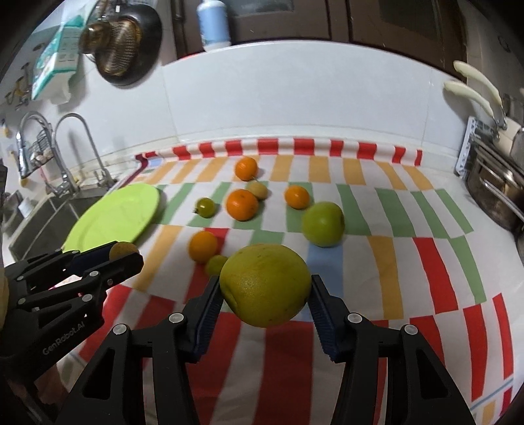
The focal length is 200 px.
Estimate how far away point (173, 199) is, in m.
0.324
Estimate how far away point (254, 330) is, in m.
0.159
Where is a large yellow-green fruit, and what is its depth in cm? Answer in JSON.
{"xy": [265, 289], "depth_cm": 8.8}
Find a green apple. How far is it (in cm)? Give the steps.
Position in the image: (323, 224)
Opposite edges: (323, 201), (323, 247)
Span in pixels = 247 - 201 = 46 px
True span ~ 4.9 cm
Distance from the camera = focal length * true span / span in pixels = 200 * 4.9 / 46 = 21.3 cm
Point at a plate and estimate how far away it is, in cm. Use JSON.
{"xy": [114, 215], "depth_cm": 30.2}
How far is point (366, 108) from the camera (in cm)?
32.4
